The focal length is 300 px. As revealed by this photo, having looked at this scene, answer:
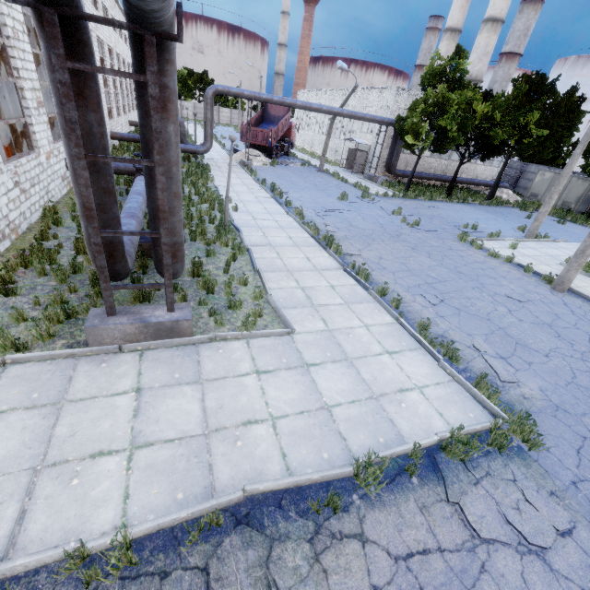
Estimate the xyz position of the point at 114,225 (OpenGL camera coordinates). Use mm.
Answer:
(-3052, 1179, -4996)

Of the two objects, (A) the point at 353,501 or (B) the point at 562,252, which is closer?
(A) the point at 353,501

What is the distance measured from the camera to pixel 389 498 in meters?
3.98

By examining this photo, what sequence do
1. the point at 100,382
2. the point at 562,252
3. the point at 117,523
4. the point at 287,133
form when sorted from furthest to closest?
the point at 287,133, the point at 562,252, the point at 100,382, the point at 117,523

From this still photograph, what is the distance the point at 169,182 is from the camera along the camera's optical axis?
4844 mm

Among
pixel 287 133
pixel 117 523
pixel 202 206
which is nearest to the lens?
pixel 117 523

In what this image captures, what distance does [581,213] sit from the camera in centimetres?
2947

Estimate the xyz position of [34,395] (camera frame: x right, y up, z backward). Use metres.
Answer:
(-3.95, -1.53, -4.48)

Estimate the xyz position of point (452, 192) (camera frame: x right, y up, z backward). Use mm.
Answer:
(14985, 9800, -28125)

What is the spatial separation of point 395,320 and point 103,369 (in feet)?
21.6

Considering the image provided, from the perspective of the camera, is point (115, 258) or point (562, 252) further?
point (562, 252)

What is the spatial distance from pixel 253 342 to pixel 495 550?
476 cm

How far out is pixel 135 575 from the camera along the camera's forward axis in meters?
2.98

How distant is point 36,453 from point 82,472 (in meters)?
0.71

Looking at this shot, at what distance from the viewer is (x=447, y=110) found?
69.4 feet

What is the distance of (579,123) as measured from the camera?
36.7 m

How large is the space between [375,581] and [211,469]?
2268 millimetres

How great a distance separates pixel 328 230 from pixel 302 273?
4.67 metres

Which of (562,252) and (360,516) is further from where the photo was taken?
(562,252)

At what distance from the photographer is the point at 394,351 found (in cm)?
669

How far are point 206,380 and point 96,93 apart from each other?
460 centimetres

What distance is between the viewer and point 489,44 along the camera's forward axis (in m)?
38.2

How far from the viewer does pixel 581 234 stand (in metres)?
21.7
